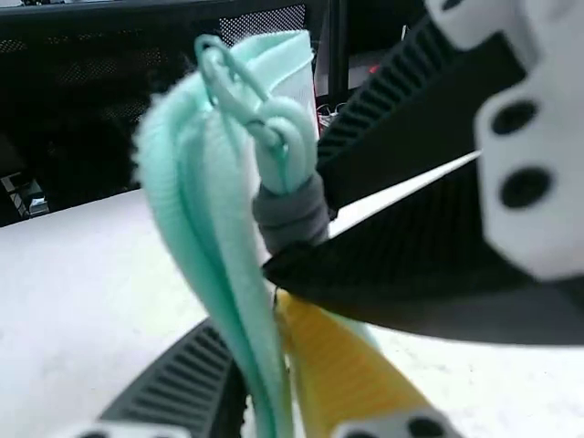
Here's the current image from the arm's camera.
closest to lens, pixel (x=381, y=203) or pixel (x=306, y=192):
Pixel (x=306, y=192)
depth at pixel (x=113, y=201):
475 millimetres
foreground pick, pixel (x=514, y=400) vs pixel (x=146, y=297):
Pixel (x=514, y=400)
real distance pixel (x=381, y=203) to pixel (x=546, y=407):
242 millimetres
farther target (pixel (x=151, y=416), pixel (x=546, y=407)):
Pixel (x=546, y=407)
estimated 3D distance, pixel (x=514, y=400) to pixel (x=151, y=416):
257 millimetres
